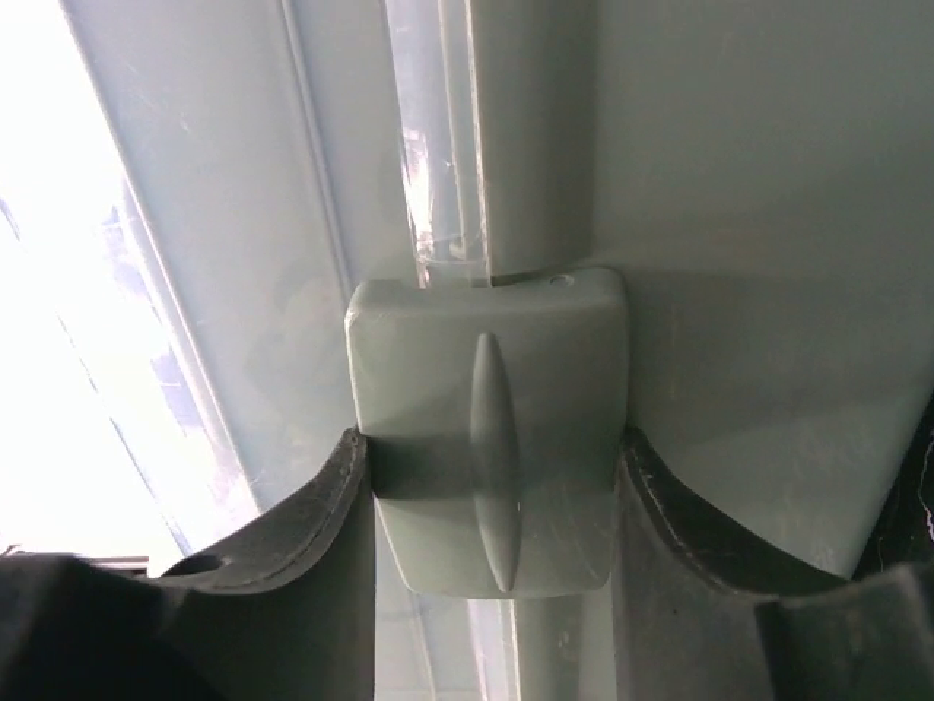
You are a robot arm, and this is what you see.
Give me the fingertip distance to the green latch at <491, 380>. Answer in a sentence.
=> The distance from the fingertips to the green latch is 1.4 inches.
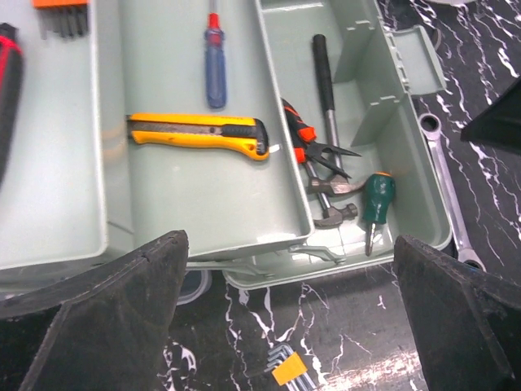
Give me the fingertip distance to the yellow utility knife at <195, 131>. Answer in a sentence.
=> The distance from the fingertips to the yellow utility knife at <195, 131> is 7.9 inches.
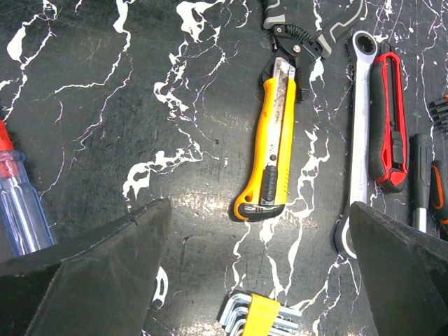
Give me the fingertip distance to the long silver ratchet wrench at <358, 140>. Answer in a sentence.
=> The distance from the fingertips to the long silver ratchet wrench at <358, 140> is 6.8 inches.
